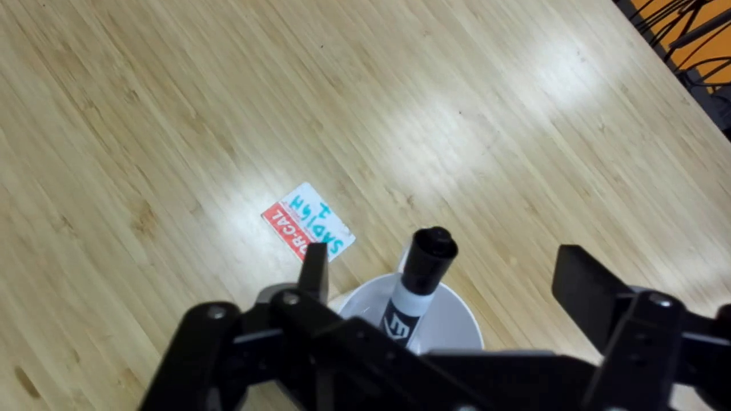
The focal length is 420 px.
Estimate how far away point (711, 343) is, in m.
0.111
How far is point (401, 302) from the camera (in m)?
0.169
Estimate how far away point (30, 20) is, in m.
0.251
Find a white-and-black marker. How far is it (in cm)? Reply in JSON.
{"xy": [432, 252], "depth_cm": 15.3}
